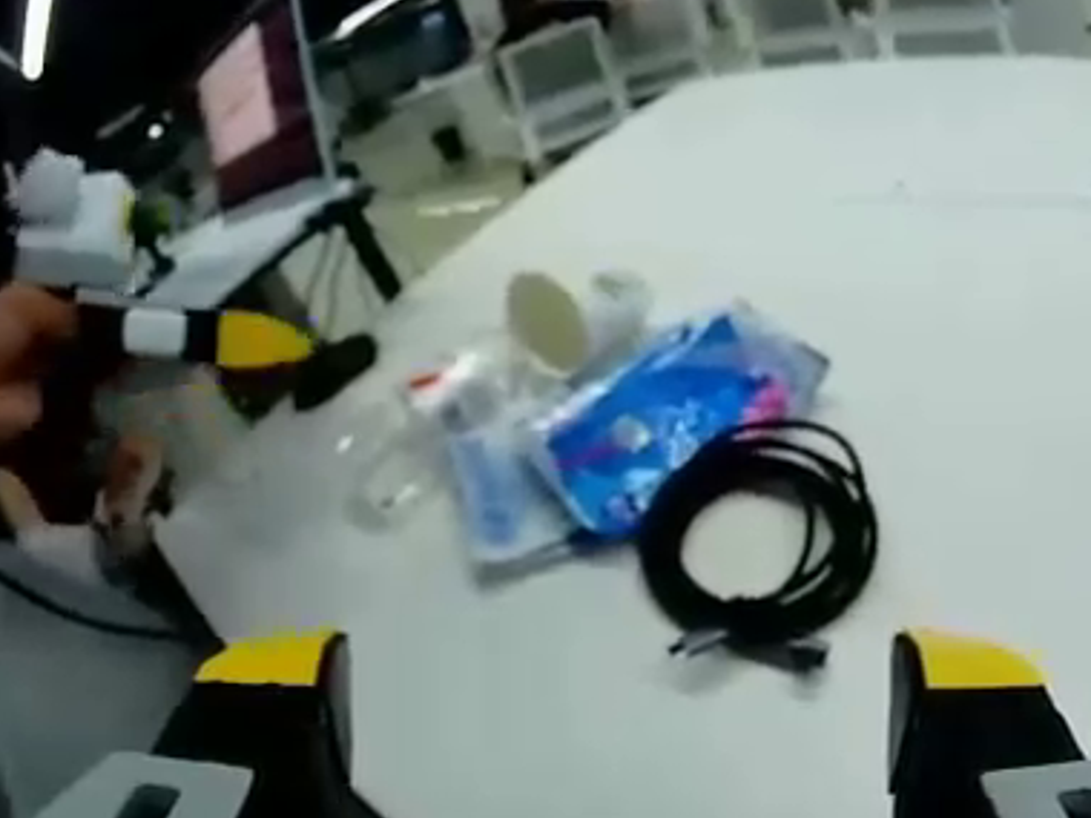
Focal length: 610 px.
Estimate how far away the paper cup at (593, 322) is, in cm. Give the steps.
Physical size ≈ 9.1 cm
Opposite edges: (509, 325), (644, 321)
Size in the image = √((644 - 509)² + (325 - 321)²) = 135 px
Distance = focal length × physical size / size in the image = 610 × 9.1 / 135 = 41.1 cm
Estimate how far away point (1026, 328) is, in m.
0.30
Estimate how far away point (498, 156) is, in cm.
404.2
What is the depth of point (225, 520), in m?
0.43
